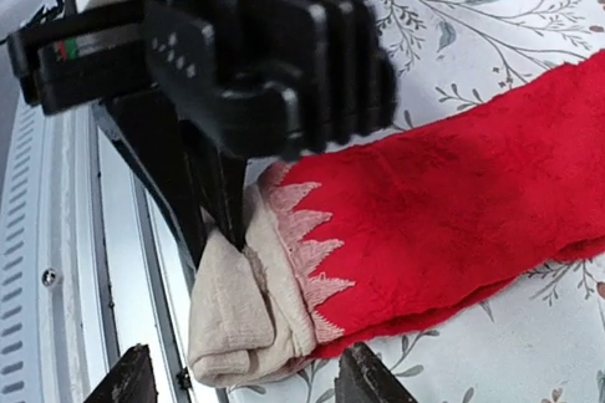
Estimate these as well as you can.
[request] how much to nudge the hand left or right for the red socks @ (463, 187)
Use inches. Digits only. Count right as positive.
[reply] +3.2
